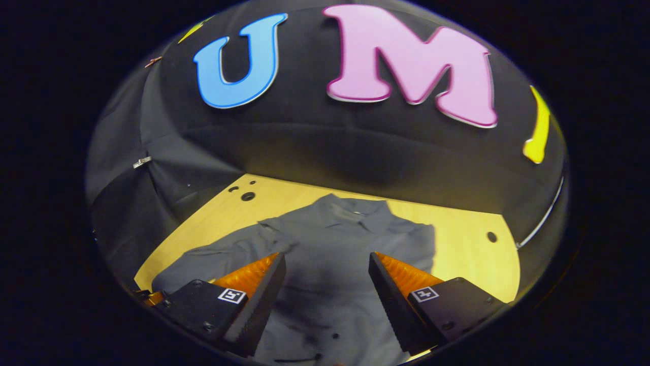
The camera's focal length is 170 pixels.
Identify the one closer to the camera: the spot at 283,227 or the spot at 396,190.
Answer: I'd say the spot at 283,227.
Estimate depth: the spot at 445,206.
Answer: The camera is 421 mm from the spot at 445,206.
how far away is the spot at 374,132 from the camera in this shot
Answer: That's 320 mm.
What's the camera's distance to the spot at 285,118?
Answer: Depth: 345 mm.
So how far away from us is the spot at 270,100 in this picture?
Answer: 309 mm, roughly.
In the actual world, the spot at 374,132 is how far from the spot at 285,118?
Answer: Roughly 207 mm.
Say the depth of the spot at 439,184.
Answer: Somewhere near 369 mm.
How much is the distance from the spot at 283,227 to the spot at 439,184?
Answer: Straight line: 431 mm.
